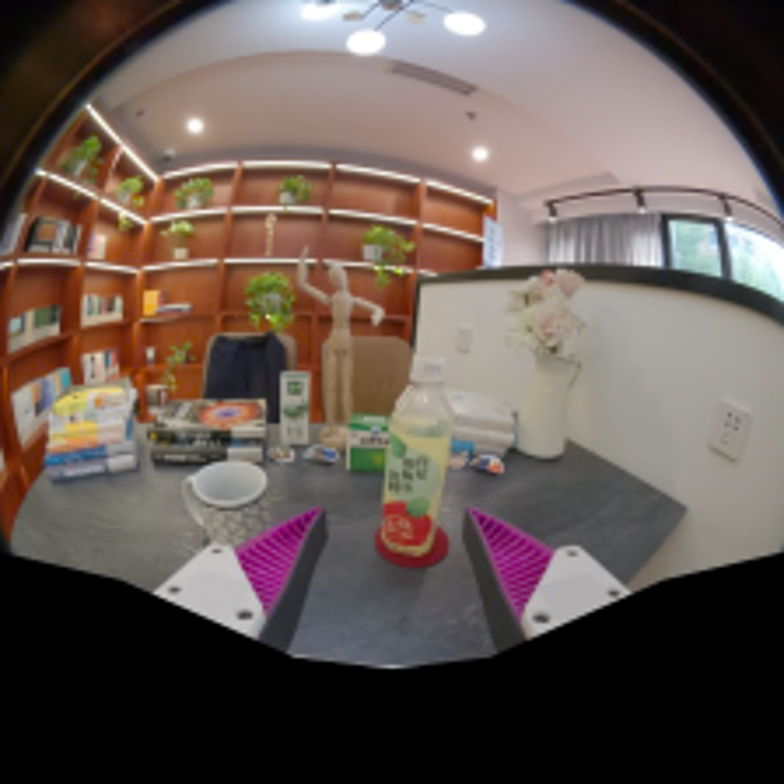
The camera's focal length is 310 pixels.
Question: If the gripper drifted off the plastic drink bottle @ (421, 425) and ended up over the white mug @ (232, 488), which way did it drift, left or right? Return JSON.
Answer: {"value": "left"}

Question: To protect a centred gripper from the white mug, on which side should a bumper pad go, right or left? Return JSON.
Answer: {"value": "left"}

